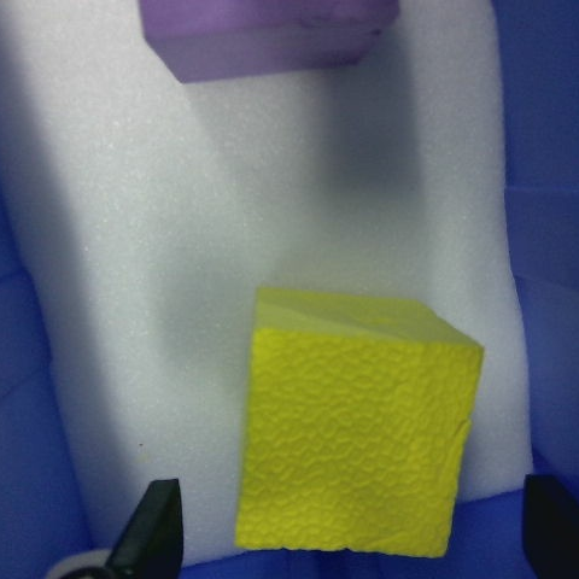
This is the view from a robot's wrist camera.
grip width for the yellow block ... 5.8 cm
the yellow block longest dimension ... 8.2 cm
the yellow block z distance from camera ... 14.6 cm
